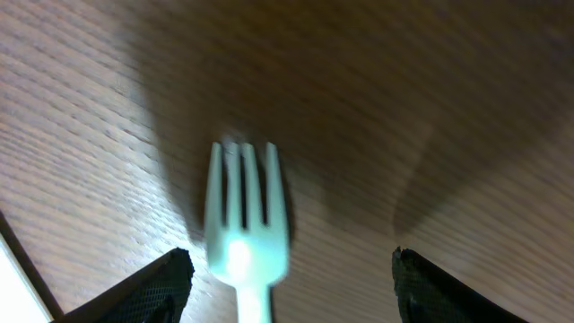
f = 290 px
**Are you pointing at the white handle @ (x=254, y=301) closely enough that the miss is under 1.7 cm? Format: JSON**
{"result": false}

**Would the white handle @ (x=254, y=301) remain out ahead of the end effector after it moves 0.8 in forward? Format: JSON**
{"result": false}

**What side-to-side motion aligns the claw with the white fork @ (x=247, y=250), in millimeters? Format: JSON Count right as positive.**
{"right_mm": -12}

